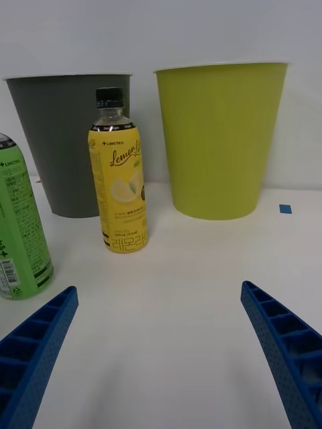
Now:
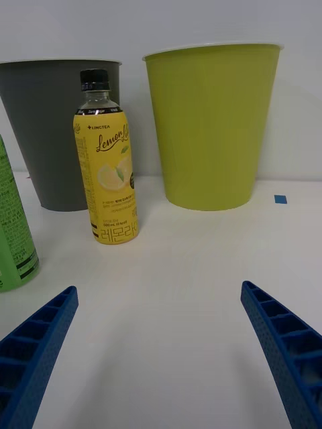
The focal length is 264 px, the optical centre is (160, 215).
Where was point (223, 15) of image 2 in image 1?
[232, 29]
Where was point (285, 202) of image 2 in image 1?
[289, 211]
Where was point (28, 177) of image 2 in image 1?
[38, 181]
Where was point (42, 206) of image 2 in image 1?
[53, 212]
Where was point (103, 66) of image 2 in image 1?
[115, 79]
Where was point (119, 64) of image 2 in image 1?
[130, 75]
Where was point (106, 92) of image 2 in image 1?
[120, 109]
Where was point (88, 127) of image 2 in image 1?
[103, 142]
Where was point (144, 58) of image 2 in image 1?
[155, 72]
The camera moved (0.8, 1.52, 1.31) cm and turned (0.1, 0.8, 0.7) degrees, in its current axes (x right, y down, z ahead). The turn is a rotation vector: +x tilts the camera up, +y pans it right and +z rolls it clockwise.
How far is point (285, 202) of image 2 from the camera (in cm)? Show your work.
Match in image 1: (289, 211)
Lens distortion: small
Corrected for the turn = (289, 211) rotated by (-0.1, -0.8, -0.7) degrees = (284, 210)
Parallax in y = 210 − 202 = 8 px, too small to triangulate
Estimated depth ≈ 44.6 cm
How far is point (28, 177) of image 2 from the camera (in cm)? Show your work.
Match in image 1: (38, 181)
Lens distortion: small
Corrected for the turn = (38, 181) rotated by (-0.1, -0.8, -0.7) degrees = (33, 183)
Parallax in y = 183 − 177 = 6 px, too small to triangulate
Estimated depth ≈ 67.7 cm
